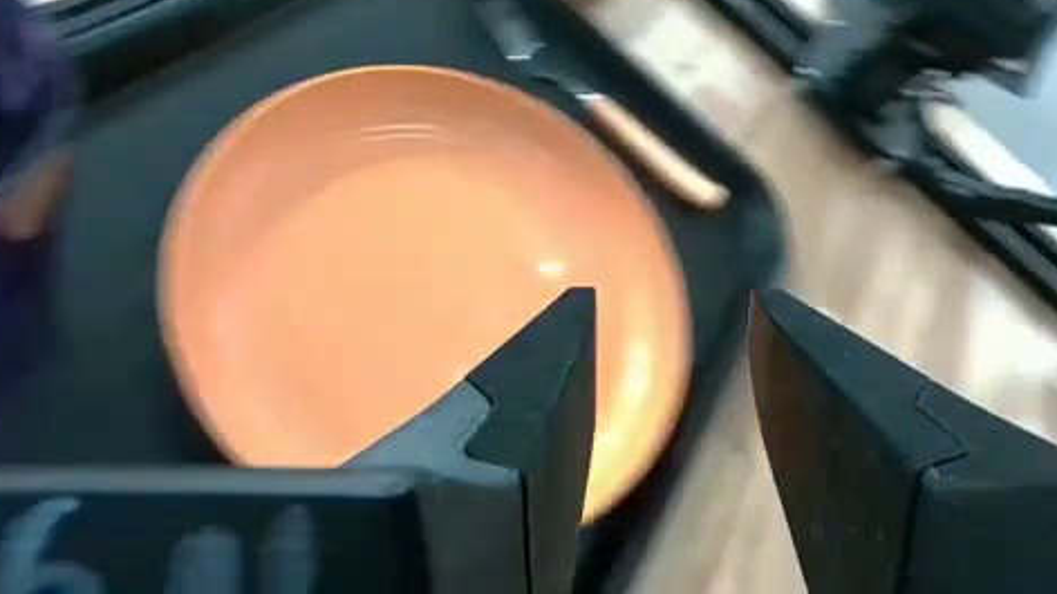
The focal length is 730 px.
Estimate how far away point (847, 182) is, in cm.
61.8
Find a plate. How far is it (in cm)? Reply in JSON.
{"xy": [413, 272], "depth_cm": 36.8}
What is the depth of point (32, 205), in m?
0.181
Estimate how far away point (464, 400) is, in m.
0.070
